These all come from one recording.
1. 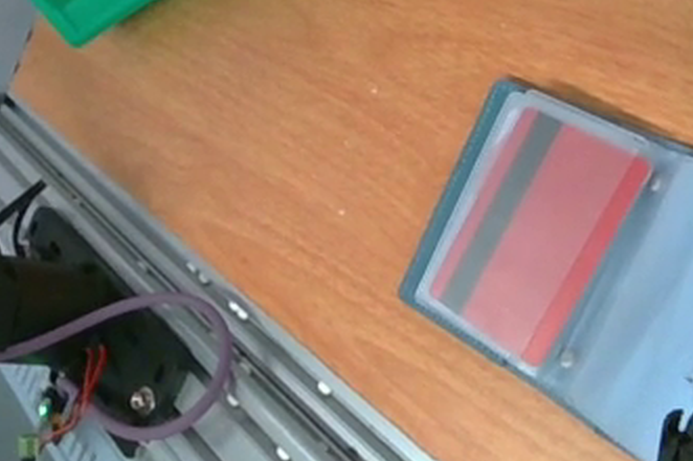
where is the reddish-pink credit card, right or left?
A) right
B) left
A) right
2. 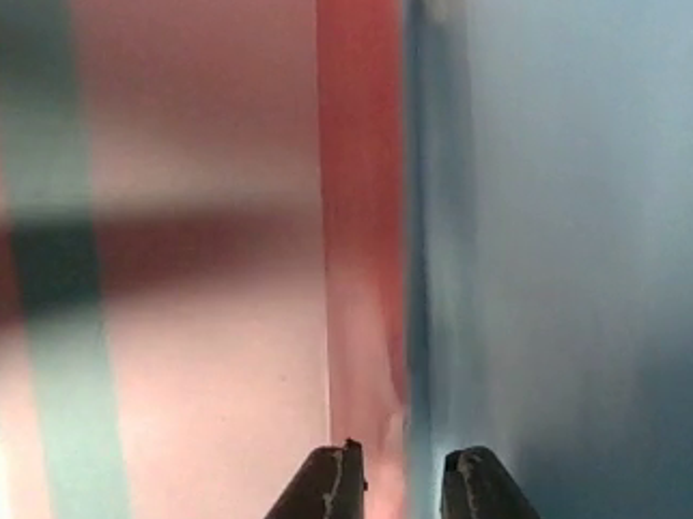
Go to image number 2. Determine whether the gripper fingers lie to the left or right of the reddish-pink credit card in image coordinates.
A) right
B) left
A) right
